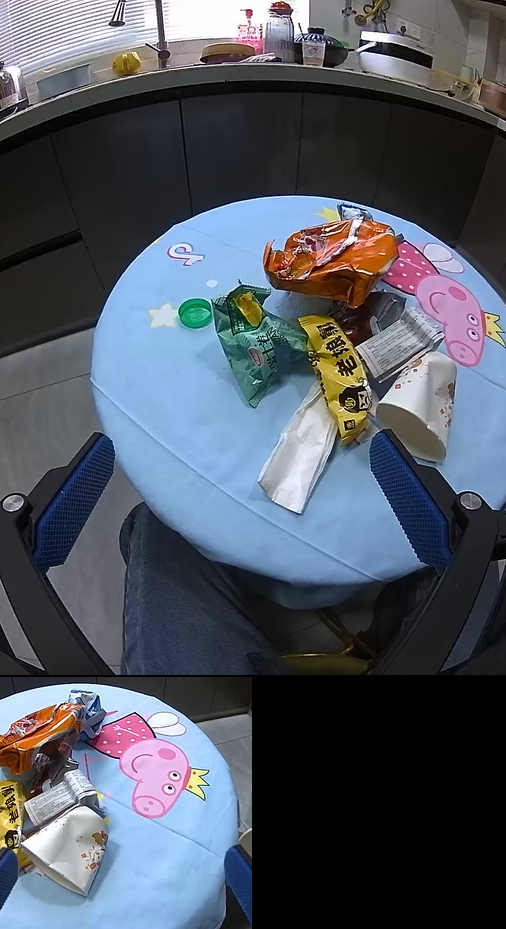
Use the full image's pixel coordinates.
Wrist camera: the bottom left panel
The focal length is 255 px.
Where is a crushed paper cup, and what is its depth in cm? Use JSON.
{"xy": [72, 853], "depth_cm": 25.5}
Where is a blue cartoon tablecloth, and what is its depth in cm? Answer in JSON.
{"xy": [163, 874], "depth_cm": 27.7}
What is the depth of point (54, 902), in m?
0.250
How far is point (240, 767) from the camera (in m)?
1.209
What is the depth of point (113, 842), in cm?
30.6
